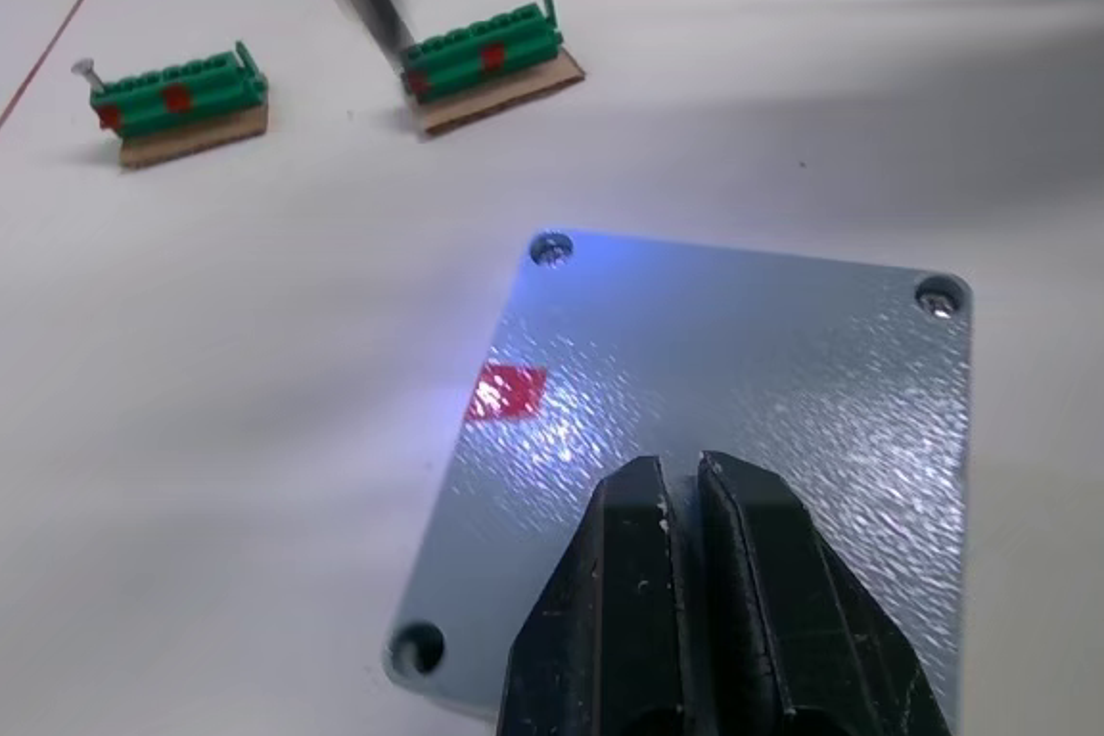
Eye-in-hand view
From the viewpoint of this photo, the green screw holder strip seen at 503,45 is 21.8 centimetres away.
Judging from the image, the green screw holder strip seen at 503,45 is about 4.8 centimetres long.
